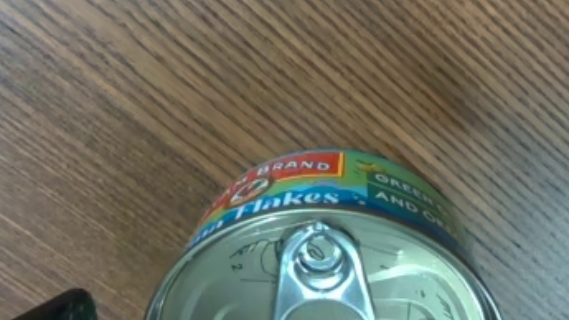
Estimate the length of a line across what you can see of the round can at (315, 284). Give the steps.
True size: about 6.3 cm
Opposite edges: (162, 284), (482, 284)
Apparent size = 482 - 162 = 320 px
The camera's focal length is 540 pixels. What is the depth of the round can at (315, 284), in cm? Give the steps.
Distance from the camera = focal length * true size / apparent size = 540 * 6.3 / 320 = 10.6 cm
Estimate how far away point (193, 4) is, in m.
0.12
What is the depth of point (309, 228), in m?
0.10
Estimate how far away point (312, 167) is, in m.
0.12
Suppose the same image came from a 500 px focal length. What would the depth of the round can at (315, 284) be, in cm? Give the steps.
Distance from the camera = focal length * true size / apparent size = 500 * 6.3 / 320 = 9.8 cm
